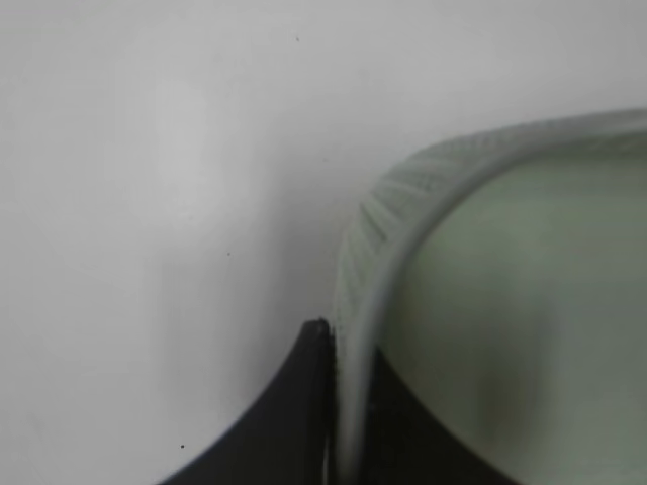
nearer the camera, the spot at pixel x=630, y=206 or the spot at pixel x=334, y=430: the spot at pixel x=334, y=430
camera depth of the spot at pixel x=413, y=89: 224 millimeters
depth of the spot at pixel x=542, y=210: 184 millimeters
farther from lens, the spot at pixel x=436, y=394 or the spot at pixel x=143, y=213: the spot at pixel x=143, y=213
the spot at pixel x=121, y=81 camera distance: 204 millimeters
